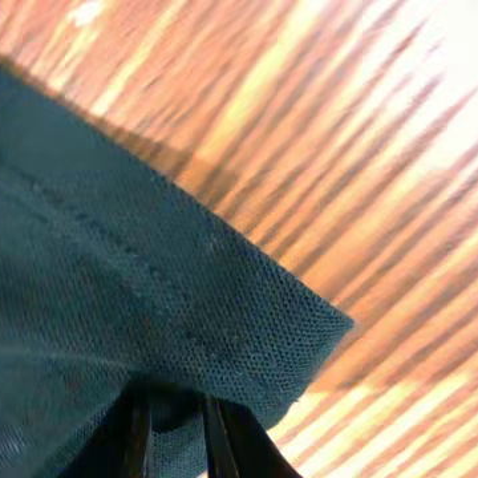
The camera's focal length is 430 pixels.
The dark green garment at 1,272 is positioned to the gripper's left.
